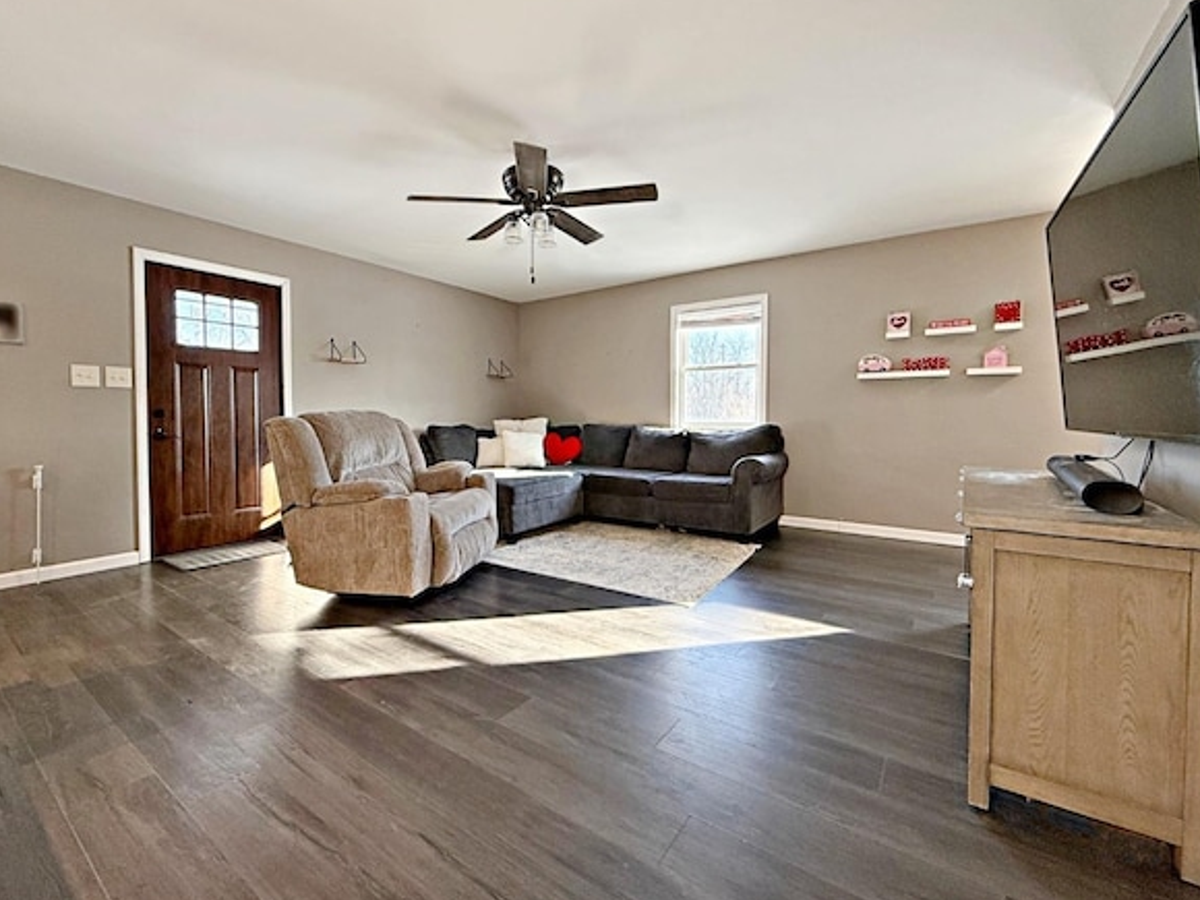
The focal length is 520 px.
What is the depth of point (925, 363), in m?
4.068
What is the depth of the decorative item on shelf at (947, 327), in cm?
396.5
